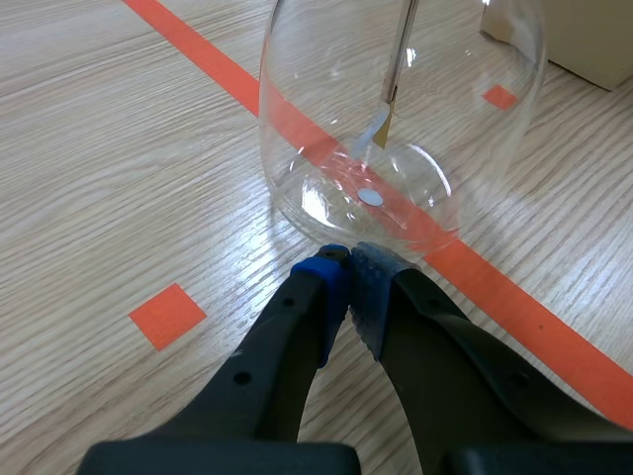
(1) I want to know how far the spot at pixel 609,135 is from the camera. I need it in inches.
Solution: 8.0
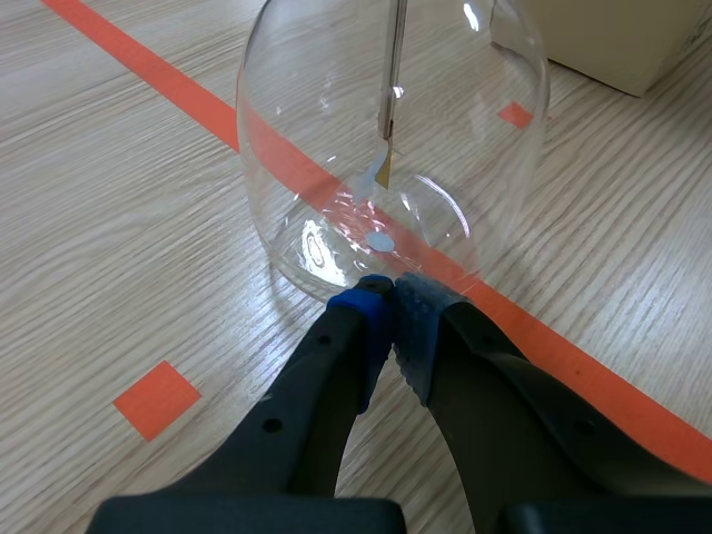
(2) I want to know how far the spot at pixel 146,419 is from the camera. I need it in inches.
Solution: 5.2
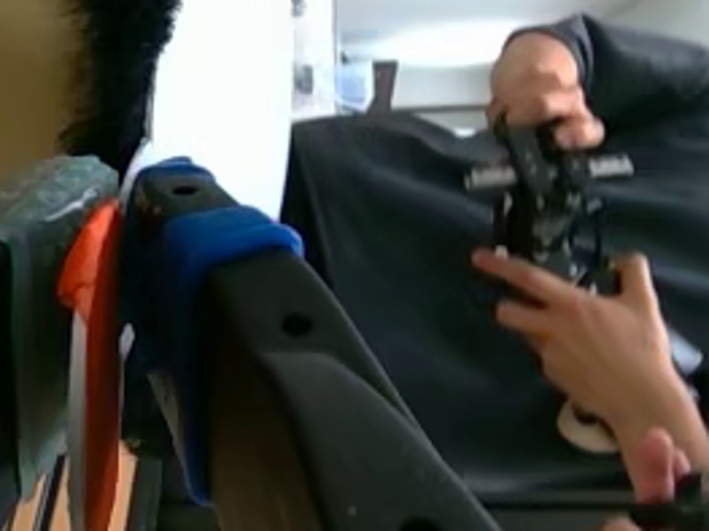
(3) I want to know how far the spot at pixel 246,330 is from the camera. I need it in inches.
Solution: 3.5
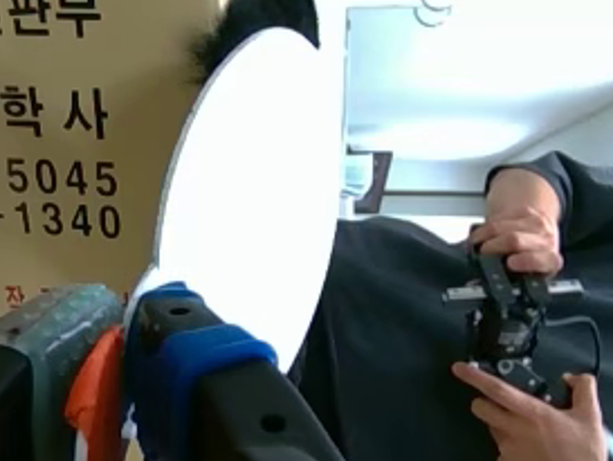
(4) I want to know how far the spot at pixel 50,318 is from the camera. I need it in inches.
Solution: 4.3
